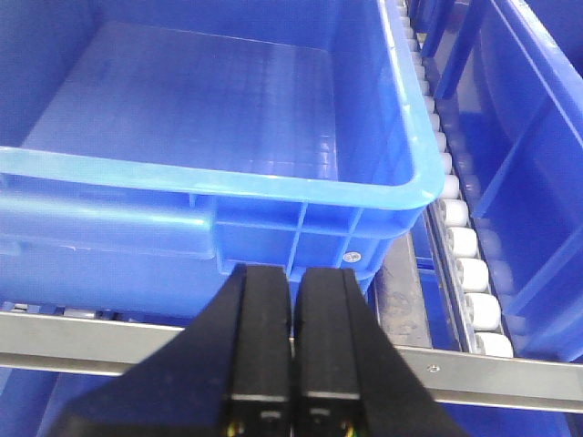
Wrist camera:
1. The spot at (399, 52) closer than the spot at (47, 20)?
yes
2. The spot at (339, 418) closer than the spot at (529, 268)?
yes
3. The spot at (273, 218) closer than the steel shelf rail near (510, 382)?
yes
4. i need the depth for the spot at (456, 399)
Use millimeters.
~371 millimetres
